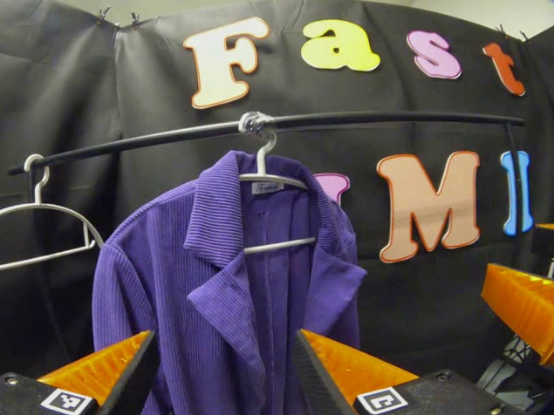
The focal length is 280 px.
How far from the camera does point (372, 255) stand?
26.31 inches

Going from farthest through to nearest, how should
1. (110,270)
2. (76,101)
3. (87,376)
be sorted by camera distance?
1. (76,101)
2. (110,270)
3. (87,376)

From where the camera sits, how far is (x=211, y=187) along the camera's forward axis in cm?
25.5

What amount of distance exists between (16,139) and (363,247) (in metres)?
0.841

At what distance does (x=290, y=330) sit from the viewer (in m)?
0.356

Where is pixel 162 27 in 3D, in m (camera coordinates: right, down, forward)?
(-0.346, -0.697, 0.694)

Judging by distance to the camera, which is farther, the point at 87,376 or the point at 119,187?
the point at 119,187

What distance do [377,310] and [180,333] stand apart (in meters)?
0.599

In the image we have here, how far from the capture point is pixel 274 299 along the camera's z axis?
33.8 cm

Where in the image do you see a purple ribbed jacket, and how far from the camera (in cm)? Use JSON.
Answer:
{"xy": [227, 298], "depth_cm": 23.1}

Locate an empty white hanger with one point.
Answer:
(22, 237)

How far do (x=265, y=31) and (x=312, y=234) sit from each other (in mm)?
689

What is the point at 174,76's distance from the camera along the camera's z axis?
692 mm

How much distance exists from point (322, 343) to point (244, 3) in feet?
3.322

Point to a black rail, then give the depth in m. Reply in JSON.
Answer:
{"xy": [366, 118], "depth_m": 0.342}

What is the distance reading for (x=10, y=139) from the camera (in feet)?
1.133

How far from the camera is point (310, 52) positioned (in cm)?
66.5

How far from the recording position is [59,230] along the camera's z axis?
477 mm

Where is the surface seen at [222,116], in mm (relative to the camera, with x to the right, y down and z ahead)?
(-137, -272, 683)
